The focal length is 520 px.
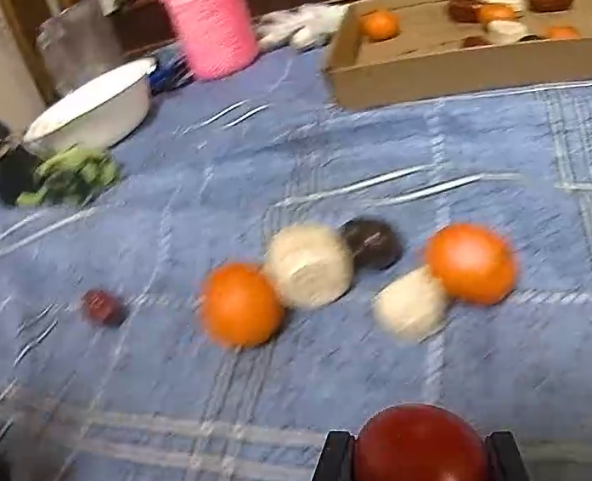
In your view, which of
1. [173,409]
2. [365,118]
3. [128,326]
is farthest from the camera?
[365,118]

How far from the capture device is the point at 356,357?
194mm

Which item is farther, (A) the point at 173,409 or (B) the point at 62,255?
(B) the point at 62,255

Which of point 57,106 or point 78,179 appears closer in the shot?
point 78,179

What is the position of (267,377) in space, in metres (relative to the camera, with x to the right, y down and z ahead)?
(-0.012, 0.053, 0.202)

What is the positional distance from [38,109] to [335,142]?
1.576 m

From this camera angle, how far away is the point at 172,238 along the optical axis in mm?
297

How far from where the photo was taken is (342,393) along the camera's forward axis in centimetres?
18.3

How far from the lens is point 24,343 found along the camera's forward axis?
285mm

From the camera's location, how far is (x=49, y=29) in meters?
0.561

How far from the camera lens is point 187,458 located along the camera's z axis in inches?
7.22

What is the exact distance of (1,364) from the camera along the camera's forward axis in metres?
0.279

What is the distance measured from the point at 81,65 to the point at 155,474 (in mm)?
536

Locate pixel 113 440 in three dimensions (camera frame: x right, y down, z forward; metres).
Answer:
(-0.082, 0.081, 0.204)

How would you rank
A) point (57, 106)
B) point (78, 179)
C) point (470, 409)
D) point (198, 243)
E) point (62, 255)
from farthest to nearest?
point (57, 106) → point (78, 179) → point (62, 255) → point (198, 243) → point (470, 409)

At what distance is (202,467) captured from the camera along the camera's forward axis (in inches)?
7.00

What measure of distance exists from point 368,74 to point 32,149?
345 mm

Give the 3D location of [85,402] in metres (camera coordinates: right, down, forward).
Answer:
(-0.104, 0.072, 0.228)

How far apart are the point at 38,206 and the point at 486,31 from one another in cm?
41.7

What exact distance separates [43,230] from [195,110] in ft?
0.613

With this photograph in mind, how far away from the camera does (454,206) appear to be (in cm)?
24.1

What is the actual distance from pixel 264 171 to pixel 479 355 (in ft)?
0.644

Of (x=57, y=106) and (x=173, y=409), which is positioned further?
(x=57, y=106)
